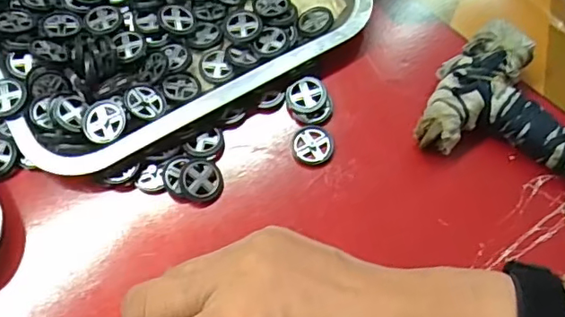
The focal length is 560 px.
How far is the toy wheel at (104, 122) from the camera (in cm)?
35.9
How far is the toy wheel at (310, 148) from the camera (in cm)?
37.1
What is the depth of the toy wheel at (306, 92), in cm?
38.1
